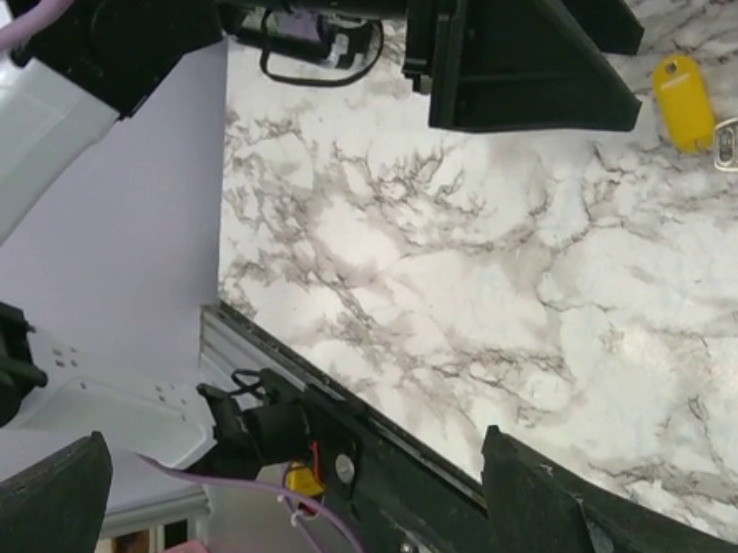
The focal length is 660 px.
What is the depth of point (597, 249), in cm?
38.4
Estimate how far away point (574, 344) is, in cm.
40.6
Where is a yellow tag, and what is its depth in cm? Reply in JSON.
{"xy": [680, 93], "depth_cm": 31.8}
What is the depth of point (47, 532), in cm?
11.0
